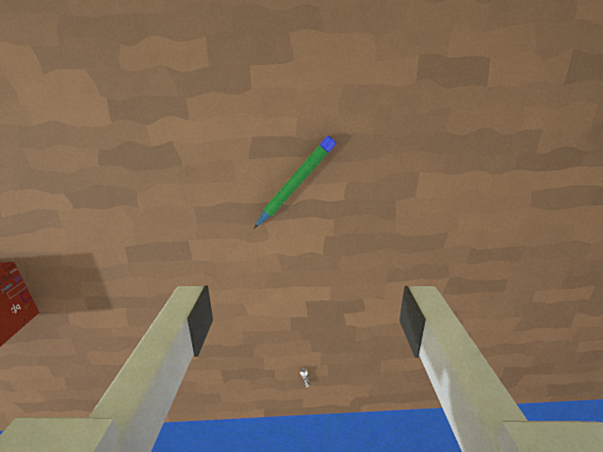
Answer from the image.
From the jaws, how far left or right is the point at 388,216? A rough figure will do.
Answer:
Right by 0.08 meters.
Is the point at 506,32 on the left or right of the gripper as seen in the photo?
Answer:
Right.
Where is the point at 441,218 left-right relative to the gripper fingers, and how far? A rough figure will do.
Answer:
Right by 0.13 meters.
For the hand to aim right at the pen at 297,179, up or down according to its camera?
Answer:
Up.
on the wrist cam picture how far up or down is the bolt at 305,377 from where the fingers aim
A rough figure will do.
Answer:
Down by 0.22 meters.
